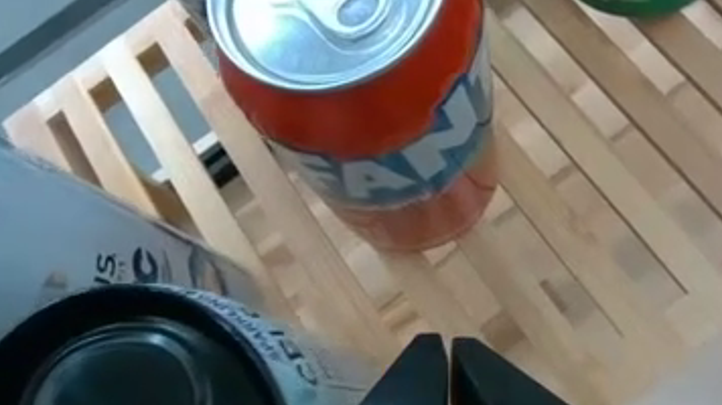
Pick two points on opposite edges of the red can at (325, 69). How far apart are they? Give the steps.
Actual span ≈ 6.0 cm
Edge pixels: (224, 82), (488, 50)
Span in pixels = √((488 - 224)² + (82 - 50)²) = 266 px
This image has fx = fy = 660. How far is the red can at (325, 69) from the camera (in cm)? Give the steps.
Depth = focal length · actual span / span in pixels = 660 · 6.0 / 266 = 14.9 cm
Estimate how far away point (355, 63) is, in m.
0.134
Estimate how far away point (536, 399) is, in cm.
7.9
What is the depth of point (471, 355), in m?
0.096
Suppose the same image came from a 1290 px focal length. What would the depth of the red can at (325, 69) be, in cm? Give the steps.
Depth = focal length · actual span / span in pixels = 1290 · 6.0 / 266 = 29.1 cm
